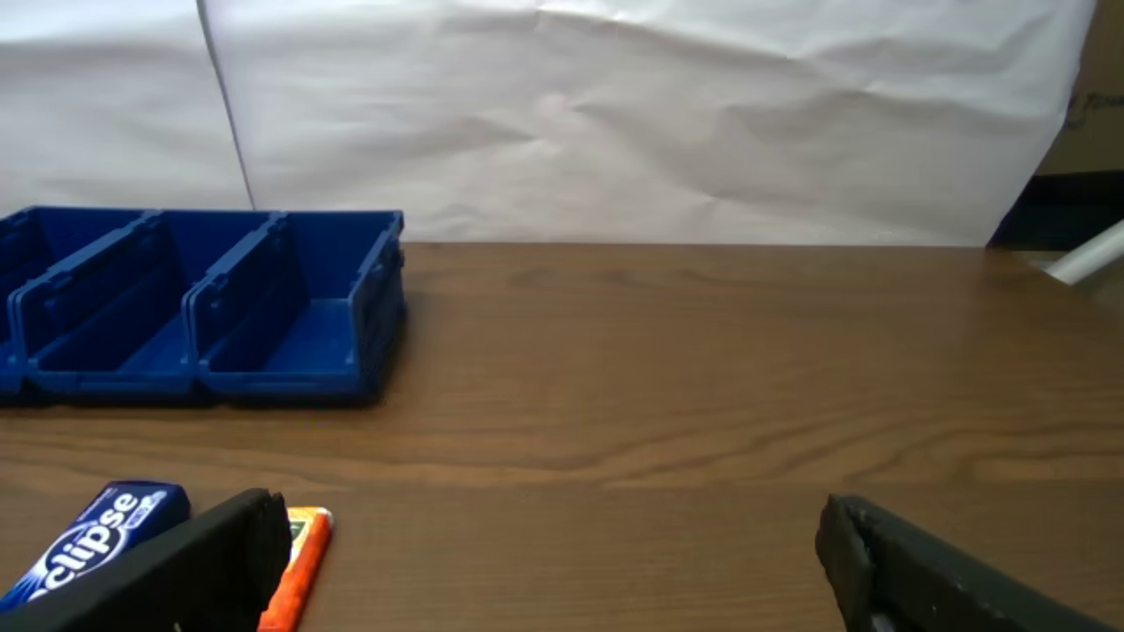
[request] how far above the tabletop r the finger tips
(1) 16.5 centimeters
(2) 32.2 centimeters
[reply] (1) 16.5 centimeters
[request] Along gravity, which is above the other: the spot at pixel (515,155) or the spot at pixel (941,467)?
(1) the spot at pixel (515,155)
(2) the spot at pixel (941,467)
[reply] (1) the spot at pixel (515,155)
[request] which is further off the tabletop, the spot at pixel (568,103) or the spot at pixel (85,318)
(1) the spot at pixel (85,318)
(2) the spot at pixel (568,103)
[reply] (2) the spot at pixel (568,103)
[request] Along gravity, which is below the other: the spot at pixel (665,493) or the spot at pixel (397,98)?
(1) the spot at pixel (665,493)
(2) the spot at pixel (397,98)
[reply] (1) the spot at pixel (665,493)
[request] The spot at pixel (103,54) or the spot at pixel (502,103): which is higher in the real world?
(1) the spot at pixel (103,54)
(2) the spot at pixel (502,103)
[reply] (1) the spot at pixel (103,54)
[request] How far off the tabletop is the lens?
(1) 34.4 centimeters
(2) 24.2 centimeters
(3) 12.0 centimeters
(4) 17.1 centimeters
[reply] (2) 24.2 centimeters
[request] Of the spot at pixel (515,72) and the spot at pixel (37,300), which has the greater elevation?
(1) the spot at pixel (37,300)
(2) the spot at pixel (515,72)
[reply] (2) the spot at pixel (515,72)
